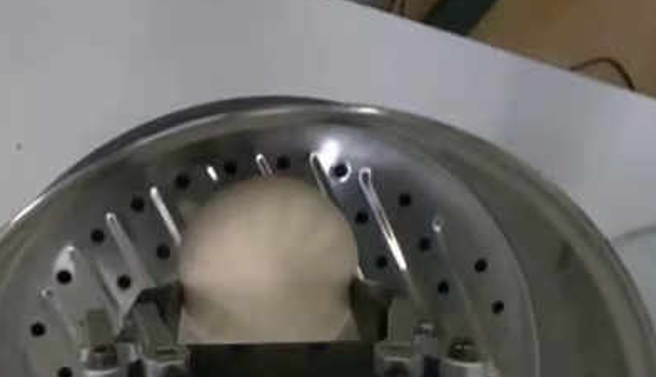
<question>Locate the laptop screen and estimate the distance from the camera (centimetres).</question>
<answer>This photo doesn't show any laptop screen.</answer>
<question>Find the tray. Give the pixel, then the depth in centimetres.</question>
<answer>(468, 294), 29.3 cm</answer>
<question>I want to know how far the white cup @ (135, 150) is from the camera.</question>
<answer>I don't see any white cup in this image.</answer>
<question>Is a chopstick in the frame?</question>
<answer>No.</answer>
